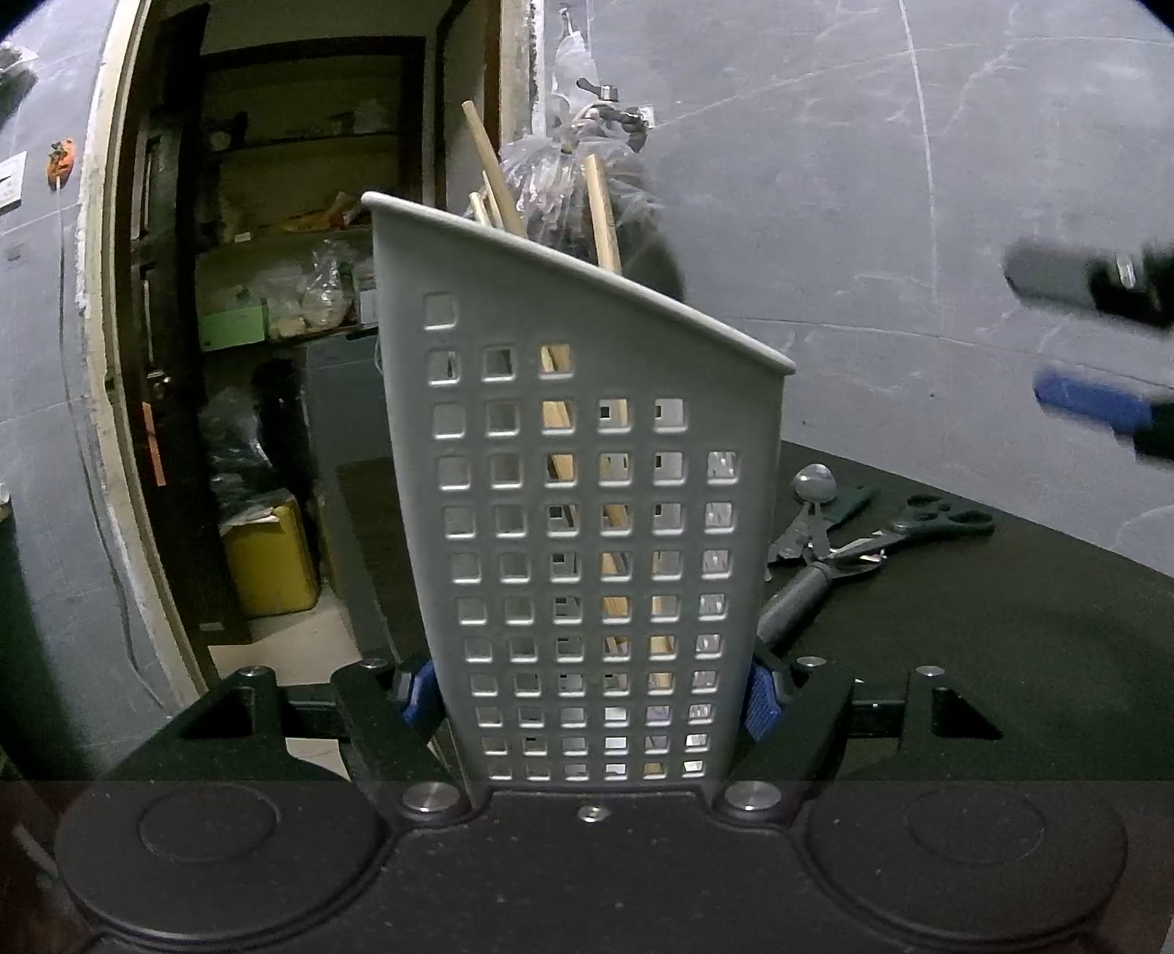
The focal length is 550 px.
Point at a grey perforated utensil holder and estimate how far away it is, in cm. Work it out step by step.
Pixel: (588, 529)
Edge pixels: (399, 492), (773, 491)
Size in pixels = √((773 − 399)² + (492 − 491)²) = 374 px
Physical size ≈ 6.7 cm
Depth = focal length × physical size / size in pixels = 550 × 6.7 / 374 = 9.9 cm
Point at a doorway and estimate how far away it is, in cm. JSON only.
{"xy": [279, 368], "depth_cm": 157.0}
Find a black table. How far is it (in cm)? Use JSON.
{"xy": [991, 646], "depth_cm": 22.2}
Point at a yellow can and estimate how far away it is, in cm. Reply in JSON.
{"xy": [268, 558], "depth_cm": 145.6}
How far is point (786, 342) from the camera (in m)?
0.588
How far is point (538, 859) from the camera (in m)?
0.049
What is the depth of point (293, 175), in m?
1.526
